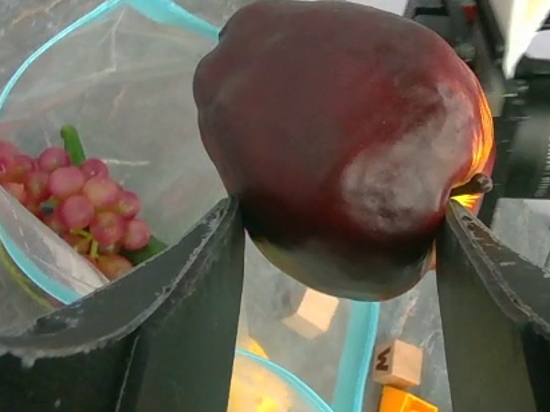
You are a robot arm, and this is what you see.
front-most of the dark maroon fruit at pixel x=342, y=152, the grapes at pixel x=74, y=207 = dark maroon fruit
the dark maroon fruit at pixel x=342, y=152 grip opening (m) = 0.069
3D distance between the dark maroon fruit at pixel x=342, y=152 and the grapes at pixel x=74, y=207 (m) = 0.235
